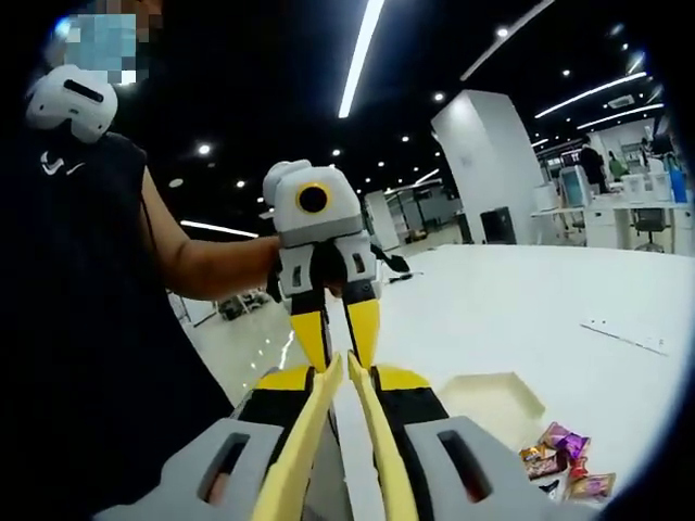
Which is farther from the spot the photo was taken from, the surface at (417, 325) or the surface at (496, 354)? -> the surface at (417, 325)
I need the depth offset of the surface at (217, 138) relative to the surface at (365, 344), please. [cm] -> 226.5 centimeters
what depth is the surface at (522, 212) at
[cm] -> 218.3 centimeters
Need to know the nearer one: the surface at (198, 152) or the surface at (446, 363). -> the surface at (446, 363)
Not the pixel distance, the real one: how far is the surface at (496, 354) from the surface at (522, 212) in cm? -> 276.9 centimeters
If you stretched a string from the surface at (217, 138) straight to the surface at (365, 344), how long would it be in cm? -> 333.5 centimeters
